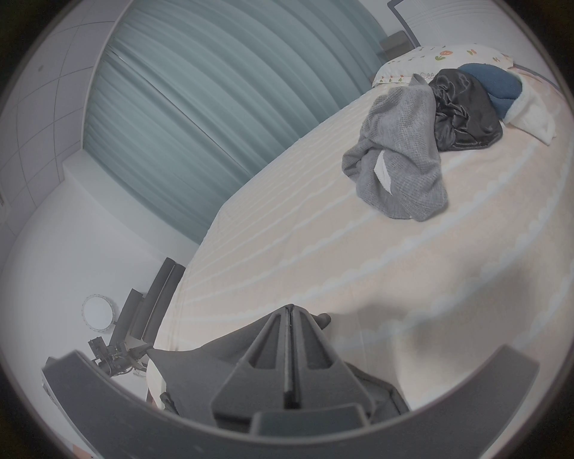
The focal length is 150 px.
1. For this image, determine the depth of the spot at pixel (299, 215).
35.7 centimetres.
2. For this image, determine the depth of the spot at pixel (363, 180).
22.3 centimetres.
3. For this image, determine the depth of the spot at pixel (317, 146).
60.5 centimetres.
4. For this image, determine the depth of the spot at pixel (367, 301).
15.1 centimetres.
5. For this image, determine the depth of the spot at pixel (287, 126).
108.3 centimetres.
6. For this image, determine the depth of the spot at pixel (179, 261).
210.4 centimetres.
